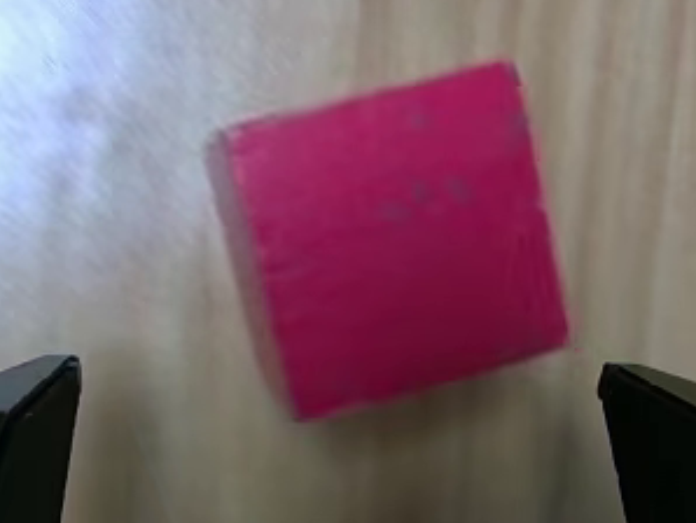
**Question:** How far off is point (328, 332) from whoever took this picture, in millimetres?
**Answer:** 120 millimetres.

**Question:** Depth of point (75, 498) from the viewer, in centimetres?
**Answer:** 15.1 centimetres.

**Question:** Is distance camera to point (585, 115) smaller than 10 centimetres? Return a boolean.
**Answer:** False

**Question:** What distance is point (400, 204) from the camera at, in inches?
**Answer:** 4.8 inches.

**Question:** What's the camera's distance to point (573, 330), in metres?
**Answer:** 0.168 metres.

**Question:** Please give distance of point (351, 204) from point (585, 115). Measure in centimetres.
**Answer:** 6.5 centimetres.

